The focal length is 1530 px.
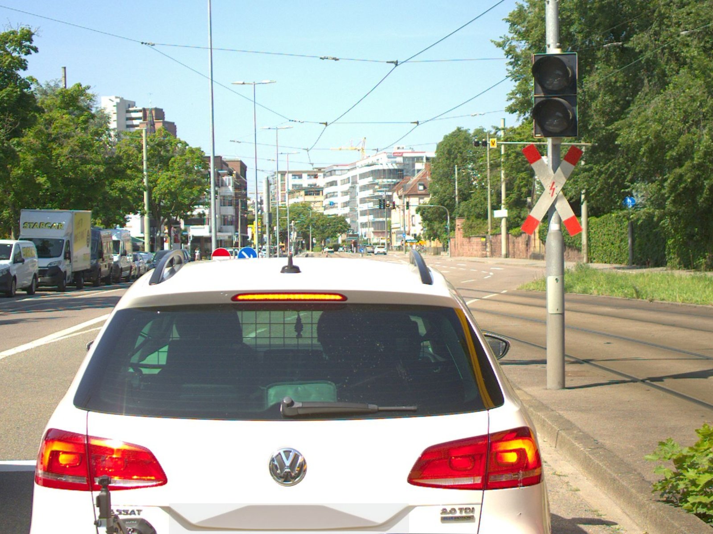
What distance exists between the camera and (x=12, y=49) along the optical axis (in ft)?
181

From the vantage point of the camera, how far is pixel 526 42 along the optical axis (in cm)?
6283

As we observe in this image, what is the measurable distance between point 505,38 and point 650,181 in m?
8.44

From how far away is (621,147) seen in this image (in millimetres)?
61258

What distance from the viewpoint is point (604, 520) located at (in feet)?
27.5

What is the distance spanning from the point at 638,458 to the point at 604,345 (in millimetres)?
10293

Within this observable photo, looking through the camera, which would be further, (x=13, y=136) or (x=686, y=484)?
(x=13, y=136)

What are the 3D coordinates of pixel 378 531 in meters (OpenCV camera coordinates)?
(0.06, 0.76, 4.38)

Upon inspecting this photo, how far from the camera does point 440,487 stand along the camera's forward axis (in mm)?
4486

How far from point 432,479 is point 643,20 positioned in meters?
58.6

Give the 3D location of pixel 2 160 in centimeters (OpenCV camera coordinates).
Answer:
(-1249, -373, 5367)

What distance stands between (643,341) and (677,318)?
598 centimetres

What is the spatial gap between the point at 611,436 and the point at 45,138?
54.9 metres

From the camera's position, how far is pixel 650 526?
26.5ft

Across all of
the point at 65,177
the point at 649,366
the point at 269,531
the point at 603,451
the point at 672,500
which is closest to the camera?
the point at 269,531

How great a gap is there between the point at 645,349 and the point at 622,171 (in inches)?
1636

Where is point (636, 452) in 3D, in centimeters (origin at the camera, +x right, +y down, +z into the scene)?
(180, 119, 984)

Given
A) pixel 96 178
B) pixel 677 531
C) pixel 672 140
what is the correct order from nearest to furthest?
1. pixel 677 531
2. pixel 672 140
3. pixel 96 178

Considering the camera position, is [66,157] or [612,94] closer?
[612,94]

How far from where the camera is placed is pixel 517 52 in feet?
206

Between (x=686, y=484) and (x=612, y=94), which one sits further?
(x=612, y=94)

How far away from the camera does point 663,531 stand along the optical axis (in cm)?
778

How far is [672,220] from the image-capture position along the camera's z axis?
57.2 metres
